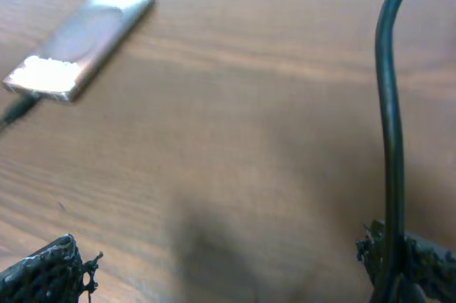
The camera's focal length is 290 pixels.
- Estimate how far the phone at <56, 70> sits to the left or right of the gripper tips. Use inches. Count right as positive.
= -5.5
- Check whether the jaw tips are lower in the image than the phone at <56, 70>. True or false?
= True.
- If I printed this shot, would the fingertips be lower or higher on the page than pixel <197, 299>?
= Higher.
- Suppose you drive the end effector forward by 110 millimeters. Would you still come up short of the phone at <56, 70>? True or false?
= True.
